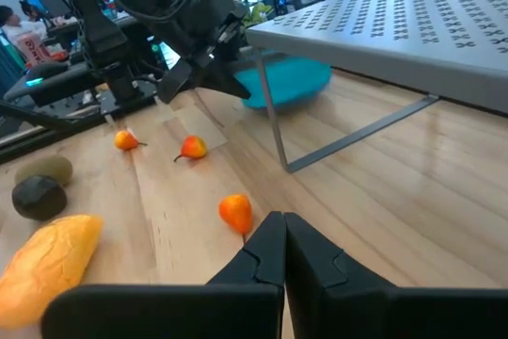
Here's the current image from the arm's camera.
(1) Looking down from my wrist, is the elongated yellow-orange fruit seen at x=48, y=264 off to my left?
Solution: yep
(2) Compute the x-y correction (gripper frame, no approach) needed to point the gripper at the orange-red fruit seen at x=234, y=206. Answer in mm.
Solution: left by 33 mm, then down by 71 mm
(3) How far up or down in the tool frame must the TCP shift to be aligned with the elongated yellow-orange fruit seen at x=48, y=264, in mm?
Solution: down by 102 mm
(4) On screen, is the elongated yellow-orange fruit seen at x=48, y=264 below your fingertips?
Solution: yep
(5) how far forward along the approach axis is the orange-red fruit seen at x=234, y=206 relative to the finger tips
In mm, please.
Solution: 152 mm
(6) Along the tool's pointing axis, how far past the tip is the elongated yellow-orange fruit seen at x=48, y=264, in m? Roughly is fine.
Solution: 0.11 m
